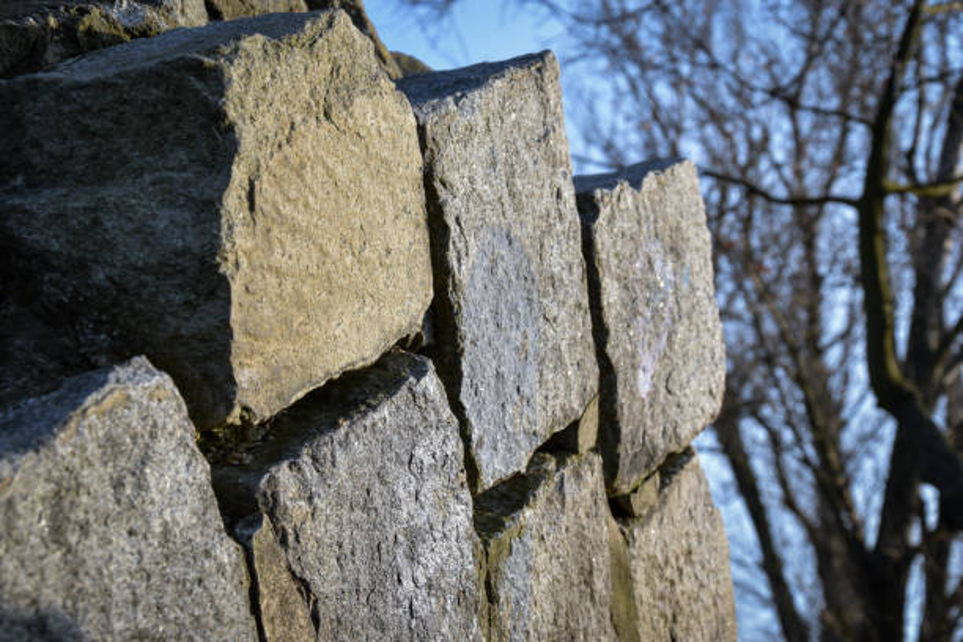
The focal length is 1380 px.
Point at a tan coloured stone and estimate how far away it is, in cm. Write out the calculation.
Position in the image: (650, 315)
Edge pixels: (647, 164), (653, 469)
Apparent size = √((653 − 647)² + (469 − 164)²) = 305 px
Real size ≈ 32.0 cm
Depth = focal length × real size ÷ apparent size = 1380 × 32.0 ÷ 305 = 144.8 cm
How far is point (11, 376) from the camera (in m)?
0.914
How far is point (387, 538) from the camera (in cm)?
103.7
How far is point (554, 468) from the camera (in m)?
1.282
